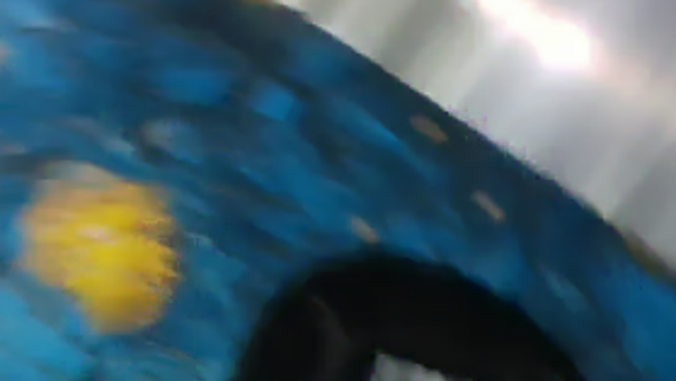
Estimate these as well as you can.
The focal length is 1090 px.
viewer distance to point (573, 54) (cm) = 44
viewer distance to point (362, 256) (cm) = 44
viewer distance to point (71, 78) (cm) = 45
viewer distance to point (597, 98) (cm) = 44
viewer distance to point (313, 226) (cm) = 44
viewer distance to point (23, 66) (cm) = 45
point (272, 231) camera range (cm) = 44
